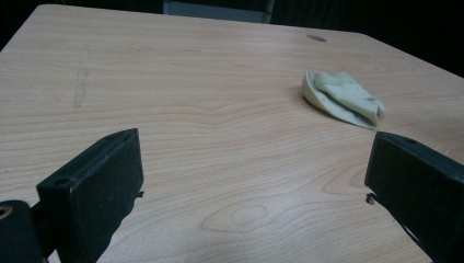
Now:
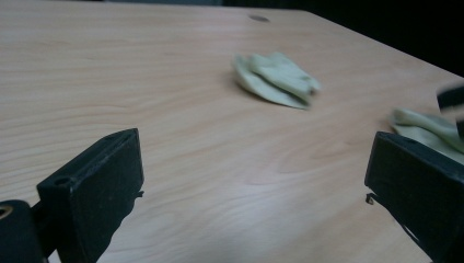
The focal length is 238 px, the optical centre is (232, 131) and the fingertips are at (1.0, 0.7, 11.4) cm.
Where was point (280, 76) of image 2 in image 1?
[346, 95]
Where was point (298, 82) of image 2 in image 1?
[364, 103]
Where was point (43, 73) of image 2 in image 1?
[139, 74]
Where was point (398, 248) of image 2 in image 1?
out of view
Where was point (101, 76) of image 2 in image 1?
[184, 80]
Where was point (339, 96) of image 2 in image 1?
[405, 121]
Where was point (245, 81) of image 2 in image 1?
[315, 97]
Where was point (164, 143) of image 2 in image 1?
[245, 144]
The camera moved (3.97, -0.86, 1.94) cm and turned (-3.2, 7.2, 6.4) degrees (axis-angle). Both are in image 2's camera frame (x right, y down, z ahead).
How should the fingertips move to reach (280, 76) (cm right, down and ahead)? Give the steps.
Match in image 1: (346, 95)
Lens distortion: small
With the camera's turn undone = (346, 95) rotated by (3.2, -7.2, -6.4) degrees = (307, 73)
Disparity in x = 307 - 280 = 27 px
Pixels from centre = 307 - 232 = 75 px
Depth = (focal length · move right - pixels from centre · move ahead) / disparity = (238 · 3.97 - 75 · 1.94) / 27 = (944.86 - 145.5) / 27 = 799.36 / 27 = 29.6 cm
Right of the camera = (x - centre x) · depth / focal length = (280 - 232) · 29.6 / 238 = 6.0 cm
Down from the camera = (y - centre y) · depth / focal length = (76 - 131) · 29.6 / 238 = -6.8 cm
Offset = (right, down, depth) - fingertips = (6.0, -6.8, 29.6) - (1.0, 0.7, 11.4) = (5.0, -7.5, 18.2) cm
If I closed now, would that point be between the fingertips? no
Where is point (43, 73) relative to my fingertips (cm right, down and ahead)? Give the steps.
Match in image 1: (139, 74)
Lens distortion: small
With the camera's turn undone = (139, 74) rotated by (3.2, -7.2, -6.4) degrees = (94, 69)
Disparity in x = 94 - 43 = 51 px
Pixels from centre = 94 - 232 = -138 px
Depth = (focal length · move right - pixels from centre · move ahead) / disparity = (238 · 3.97 - (-138) · 1.94) / 51 = (944.86 - (-267.72)) / 51 = 1212.58 / 51 = 23.8 cm
Right of the camera ≈ -19.1 cm
Down from the camera ≈ -5.8 cm
Offset = (right, down, depth) - fingertips = (-19.1, -5.8, 23.8) - (1.0, 0.7, 11.4) = (-20.1, -6.5, 12.4) cm
If I closed now, would that point be between the fingertips? no
